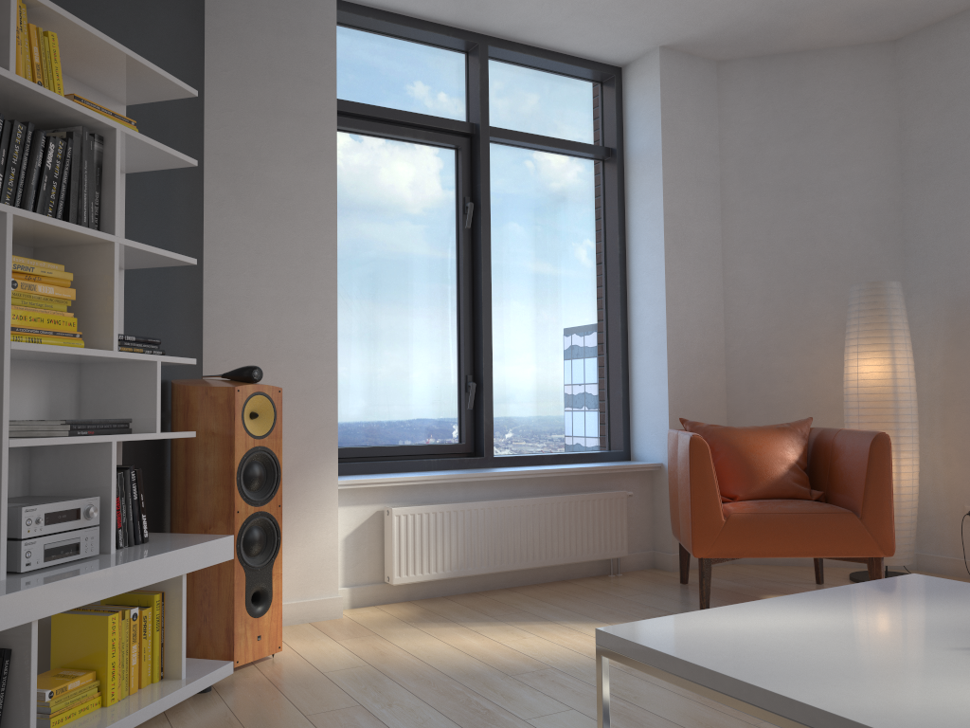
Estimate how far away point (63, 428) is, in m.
2.509
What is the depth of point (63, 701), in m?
2.306
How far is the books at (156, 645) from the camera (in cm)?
264.6
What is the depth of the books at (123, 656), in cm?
251.3
